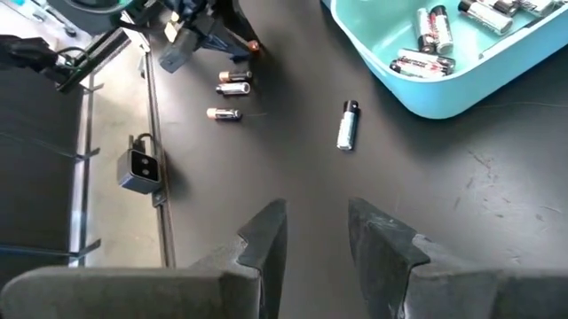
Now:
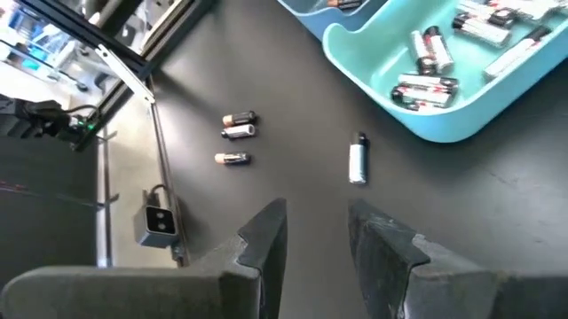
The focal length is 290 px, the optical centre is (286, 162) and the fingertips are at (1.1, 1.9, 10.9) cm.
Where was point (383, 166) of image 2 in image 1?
[371, 136]
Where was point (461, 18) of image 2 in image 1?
[468, 1]
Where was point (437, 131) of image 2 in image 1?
[425, 103]
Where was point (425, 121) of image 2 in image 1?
[417, 90]
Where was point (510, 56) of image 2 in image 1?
[508, 42]
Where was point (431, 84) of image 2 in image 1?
[429, 62]
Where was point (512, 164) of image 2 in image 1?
[491, 145]
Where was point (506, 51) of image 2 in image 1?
[504, 38]
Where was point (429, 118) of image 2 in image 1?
[421, 85]
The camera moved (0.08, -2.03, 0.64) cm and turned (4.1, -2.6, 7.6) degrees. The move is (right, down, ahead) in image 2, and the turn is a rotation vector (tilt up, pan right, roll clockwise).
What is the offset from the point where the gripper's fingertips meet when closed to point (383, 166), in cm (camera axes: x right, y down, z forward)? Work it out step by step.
In image 1: (371, 136)
Lens distortion: small
Without the rotation = (371, 136) rotated by (-4.1, 2.6, -7.6) degrees = (382, 145)
Shift in y = 145 - 166 = -21 px
Pixels from centre = 145 - 162 = -17 px
Depth = (focal length * move down - pixels from centre * move ahead) / shift = (290 * (-2.03) - (-17) * 0.64) / (-21) = (-588.7 - (-10.88)) / (-21) = -577.82 / (-21) = 27.5 cm
Right of the camera = (x - centre x) * depth / focal length = (383 - 286) * 27.5 / 290 = 9.2 cm
Down from the camera = (y - centre y) * depth / focal length = (166 - 162) * 27.5 / 290 = 0.4 cm
From the fingertips = (right, down, depth) - fingertips = (9.2, 0.4, 27.5) - (1.1, 1.9, 10.9) = (8.1, -1.5, 16.6) cm
Between the fingers? no
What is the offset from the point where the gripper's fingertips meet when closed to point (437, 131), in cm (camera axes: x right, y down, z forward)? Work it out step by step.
In image 1: (425, 103)
Lens distortion: small
Without the rotation = (425, 103) rotated by (-4.1, 2.6, -7.6) degrees = (432, 104)
Shift in y = 104 - 131 = -27 px
Pixels from centre = 104 - 162 = -58 px
Depth = (focal length * move down - pixels from centre * move ahead) / shift = (290 * (-2.03) - (-58) * 0.64) / (-27) = (-588.7 - (-37.12)) / (-27) = -551.58 / (-27) = 20.4 cm
Right of the camera = (x - centre x) * depth / focal length = (437 - 286) * 20.4 / 290 = 10.6 cm
Down from the camera = (y - centre y) * depth / focal length = (131 - 162) * 20.4 / 290 = -2.2 cm
From the fingertips = (right, down, depth) - fingertips = (10.6, -2.2, 20.4) - (1.1, 1.9, 10.9) = (9.5, -4.1, 9.5) cm
Between the fingers? no
